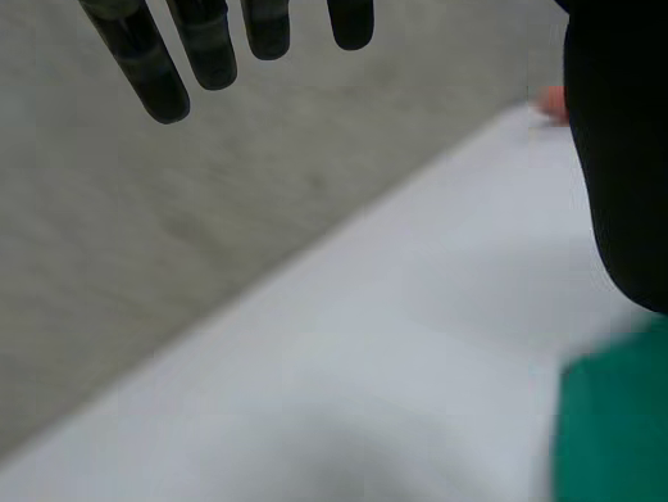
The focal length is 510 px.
> Find the real distance, not the image one, between the surface at (460,475) and the surface at (573,334).
~0.103 metres.
> is the surface at (460,475) further away than 0.5 metres from cam
No.
> If I'm looking through this camera, how far away is the surface at (87,399)?
~0.542 metres.
> If I'm looking through this camera, how far away is the surface at (133,392)?
~0.516 metres.
> quick check: the surface at (573,334) or the surface at (150,430) closer to cam?
The surface at (573,334).
> Camera-to-surface at (392,330) range?
~0.370 metres.
